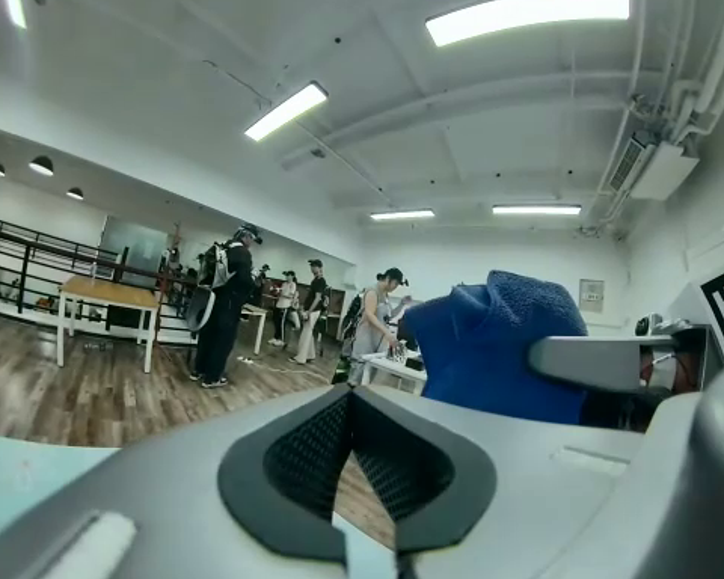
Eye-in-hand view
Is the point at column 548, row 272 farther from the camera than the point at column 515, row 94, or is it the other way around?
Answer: Measured from the camera, the farther of the point at column 548, row 272 and the point at column 515, row 94 is the point at column 548, row 272.
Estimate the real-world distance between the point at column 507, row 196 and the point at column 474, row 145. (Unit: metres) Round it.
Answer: The estimated distance from the point at column 474, row 145 to the point at column 507, row 196 is 1.0m.
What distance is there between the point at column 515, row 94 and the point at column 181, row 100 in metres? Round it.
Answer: The point at column 181, row 100 lies at a distance from the point at column 515, row 94 of about 4.2m.
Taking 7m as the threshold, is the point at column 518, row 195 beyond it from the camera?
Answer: no
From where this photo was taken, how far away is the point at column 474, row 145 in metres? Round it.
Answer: In this image, the depth of the point at column 474, row 145 is roughly 2.5m.
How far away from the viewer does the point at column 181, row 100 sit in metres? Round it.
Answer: The distance between the lens and the point at column 181, row 100 is 2.1m.
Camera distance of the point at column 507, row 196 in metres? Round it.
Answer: Relative to the camera, the point at column 507, row 196 sits at a depth of 3.1m.
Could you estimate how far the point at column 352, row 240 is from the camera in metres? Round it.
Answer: The point at column 352, row 240 lies at roughly 5.7m from the camera.
